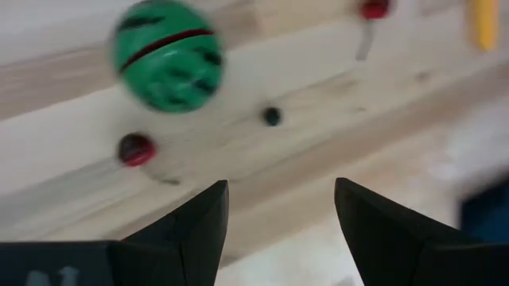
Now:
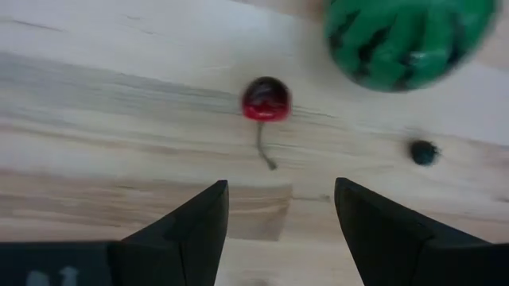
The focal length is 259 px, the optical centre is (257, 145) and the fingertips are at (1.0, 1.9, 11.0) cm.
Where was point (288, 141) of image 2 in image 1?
[175, 161]
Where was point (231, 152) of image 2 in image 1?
[140, 190]
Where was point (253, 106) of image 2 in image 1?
[128, 158]
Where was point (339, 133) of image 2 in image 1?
[207, 135]
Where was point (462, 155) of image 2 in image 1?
[307, 99]
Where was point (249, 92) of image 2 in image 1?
[121, 151]
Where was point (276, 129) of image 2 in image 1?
[160, 159]
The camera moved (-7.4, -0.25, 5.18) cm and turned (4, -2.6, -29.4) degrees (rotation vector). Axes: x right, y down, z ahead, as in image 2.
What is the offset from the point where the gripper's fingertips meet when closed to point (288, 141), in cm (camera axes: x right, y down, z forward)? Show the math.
In image 1: (175, 161)
Lens distortion: small
Corrected for the turn = (175, 161) rotated by (-4, 2.6, 29.4) degrees = (185, 139)
Parallax in x = 185 - 288 = -103 px
Pixels from centre = 185 - 257 = -72 px
Depth = (focal length · move right - pixels from centre · move ahead) / parallax = (259 · (-7.4) - (-72) · 5.18) / (-103) = (-1916.6 - (-372.96)) / (-103) = -1543.64 / (-103) = 15.0 cm
Right of the camera = (x - centre x) · depth / focal length = (288 - 257) · 15.0 / 259 = 1.8 cm
Down from the camera = (y - centre y) · depth / focal length = (141 - 145) · 15.0 / 259 = -0.2 cm
Offset = (right, down, depth) - fingertips = (1.8, -0.2, 15.0) - (1.0, 1.9, 11.0) = (0.8, -2.1, 4.0) cm
Would closing now pinch that exact spot? no
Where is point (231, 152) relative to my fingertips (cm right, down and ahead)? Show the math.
In image 1: (140, 190)
Lens distortion: small
Corrected for the turn = (140, 190) rotated by (-4, 2.6, 29.4) degrees = (141, 147)
Parallax in x = 141 - 231 = -90 px
Pixels from centre = 141 - 257 = -116 px
Depth = (focal length · move right - pixels from centre · move ahead) / parallax = (259 · (-7.4) - (-116) · 5.18) / (-90) = (-1916.6 - (-600.88)) / (-90) = -1315.72 / (-90) = 14.6 cm
Right of the camera = (x - centre x) · depth / focal length = (231 - 257) · 14.6 / 259 = -1.5 cm
Down from the camera = (y - centre y) · depth / focal length = (152 - 145) · 14.6 / 259 = 0.4 cm
Offset = (right, down, depth) - fingertips = (-1.5, 0.4, 14.6) - (1.0, 1.9, 11.0) = (-2.5, -1.5, 3.6) cm
Would closing now pinch that exact spot? no
